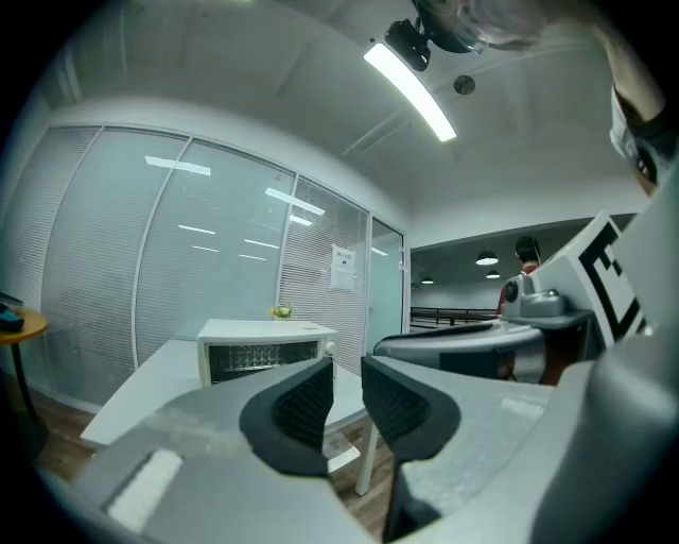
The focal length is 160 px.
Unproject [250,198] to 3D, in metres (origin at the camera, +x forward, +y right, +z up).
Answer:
(1.205, -0.796, 0.665)

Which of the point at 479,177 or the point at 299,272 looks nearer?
the point at 299,272

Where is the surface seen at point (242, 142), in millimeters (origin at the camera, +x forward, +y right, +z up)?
(1142, -970, 1279)

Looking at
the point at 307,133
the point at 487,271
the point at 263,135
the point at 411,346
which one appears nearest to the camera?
the point at 411,346

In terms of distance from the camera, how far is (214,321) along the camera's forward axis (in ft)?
1.523

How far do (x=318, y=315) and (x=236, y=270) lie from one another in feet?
2.750

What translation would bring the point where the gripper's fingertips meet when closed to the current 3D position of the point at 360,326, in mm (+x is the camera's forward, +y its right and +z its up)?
(1721, 198, -559)

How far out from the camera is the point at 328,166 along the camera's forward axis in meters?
1.742

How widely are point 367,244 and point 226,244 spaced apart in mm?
1542

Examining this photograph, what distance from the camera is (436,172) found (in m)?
2.311

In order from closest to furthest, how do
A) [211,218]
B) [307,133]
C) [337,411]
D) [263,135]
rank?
1. [337,411]
2. [211,218]
3. [263,135]
4. [307,133]

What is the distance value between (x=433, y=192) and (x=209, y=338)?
3.203m

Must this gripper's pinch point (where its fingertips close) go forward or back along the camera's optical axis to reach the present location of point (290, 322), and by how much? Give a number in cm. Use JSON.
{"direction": "forward", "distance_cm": 53.1}

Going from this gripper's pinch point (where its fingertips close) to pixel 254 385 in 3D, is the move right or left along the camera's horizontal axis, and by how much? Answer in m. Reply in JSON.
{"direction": "left", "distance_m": 0.051}

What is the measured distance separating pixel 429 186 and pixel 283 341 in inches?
124.88

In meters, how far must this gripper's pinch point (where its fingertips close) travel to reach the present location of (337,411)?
0.527

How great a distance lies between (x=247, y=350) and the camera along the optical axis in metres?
0.547

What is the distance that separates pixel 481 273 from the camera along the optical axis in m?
3.893

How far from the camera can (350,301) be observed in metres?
1.773

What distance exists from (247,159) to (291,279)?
1.216 metres

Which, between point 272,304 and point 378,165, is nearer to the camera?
point 272,304

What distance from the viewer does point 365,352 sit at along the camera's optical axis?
6.074ft

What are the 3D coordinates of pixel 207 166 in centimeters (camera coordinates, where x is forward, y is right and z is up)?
(96.1, -114.4, 91.9)

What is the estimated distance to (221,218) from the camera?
105.2cm

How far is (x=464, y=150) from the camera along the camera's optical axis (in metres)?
1.793

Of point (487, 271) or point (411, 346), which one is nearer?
point (411, 346)

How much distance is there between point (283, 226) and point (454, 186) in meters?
2.633
